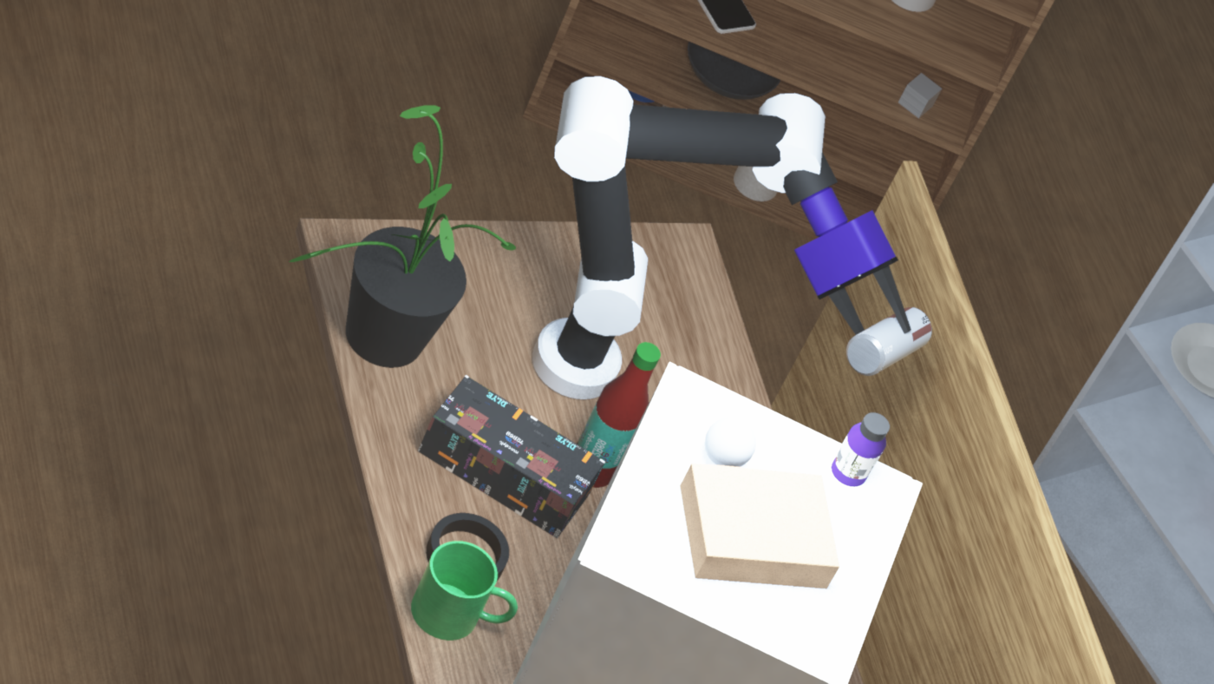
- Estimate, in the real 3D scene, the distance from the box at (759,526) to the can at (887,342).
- The actual distance between the box at (759,526) and the can at (887,342) is close to 0.61 m.
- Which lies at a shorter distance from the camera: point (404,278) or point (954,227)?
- Point (404,278) and point (954,227) differ in depth, and the closer of them is point (404,278).
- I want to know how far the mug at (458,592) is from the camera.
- The camera is separated from the mug at (458,592) by 4.20 m.
